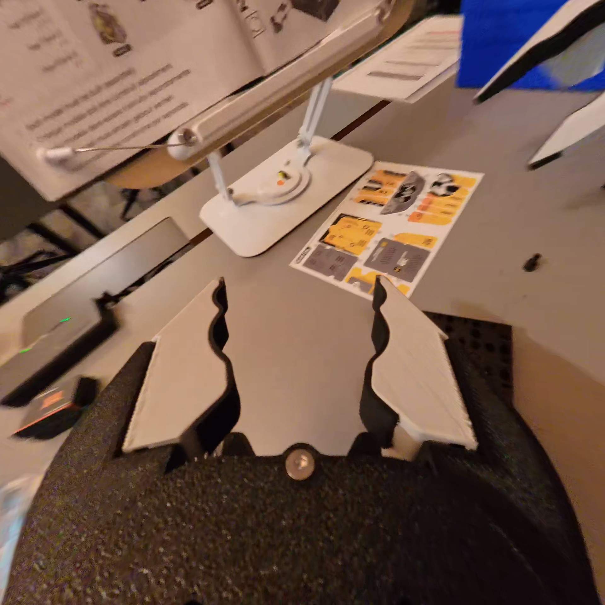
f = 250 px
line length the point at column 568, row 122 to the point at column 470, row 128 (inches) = 8.1
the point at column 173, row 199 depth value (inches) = 17.1
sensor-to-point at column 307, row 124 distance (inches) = 13.2
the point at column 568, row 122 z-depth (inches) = 6.1
